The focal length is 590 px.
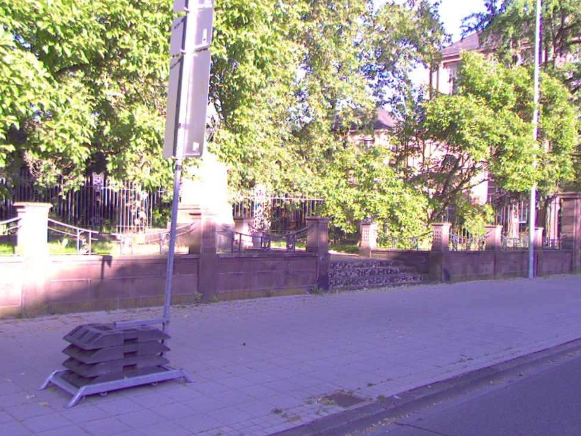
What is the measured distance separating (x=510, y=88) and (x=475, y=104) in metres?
1.35

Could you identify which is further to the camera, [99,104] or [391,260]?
[391,260]

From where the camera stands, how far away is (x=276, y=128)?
3502 centimetres

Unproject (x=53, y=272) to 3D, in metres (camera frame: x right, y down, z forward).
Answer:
(-3.26, 0.72, 7.78)

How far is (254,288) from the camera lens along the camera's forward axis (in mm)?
10586

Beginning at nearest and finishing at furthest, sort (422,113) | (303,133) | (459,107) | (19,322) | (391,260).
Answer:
(19,322)
(391,260)
(459,107)
(422,113)
(303,133)

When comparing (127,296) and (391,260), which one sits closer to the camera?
(127,296)

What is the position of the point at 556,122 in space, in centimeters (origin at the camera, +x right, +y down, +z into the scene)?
(865, -301, 2053)

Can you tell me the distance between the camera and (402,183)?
19.9 meters

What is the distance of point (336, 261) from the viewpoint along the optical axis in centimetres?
1399

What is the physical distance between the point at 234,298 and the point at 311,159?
2819 cm

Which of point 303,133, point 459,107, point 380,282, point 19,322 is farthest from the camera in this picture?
point 303,133

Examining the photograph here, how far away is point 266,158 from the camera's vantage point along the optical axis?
33.2 m

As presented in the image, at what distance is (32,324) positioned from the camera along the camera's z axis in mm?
6896

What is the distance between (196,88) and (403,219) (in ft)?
46.7

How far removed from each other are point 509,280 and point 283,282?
25.7 feet

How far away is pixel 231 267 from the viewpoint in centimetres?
1018

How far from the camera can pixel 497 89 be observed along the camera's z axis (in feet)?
62.7

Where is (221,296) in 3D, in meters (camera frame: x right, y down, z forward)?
(-1.20, 1.29, 10.00)

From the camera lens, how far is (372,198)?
19.5 metres

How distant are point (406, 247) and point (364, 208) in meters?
3.71

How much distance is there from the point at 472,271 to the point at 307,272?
6.66 metres

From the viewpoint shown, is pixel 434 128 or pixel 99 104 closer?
pixel 99 104
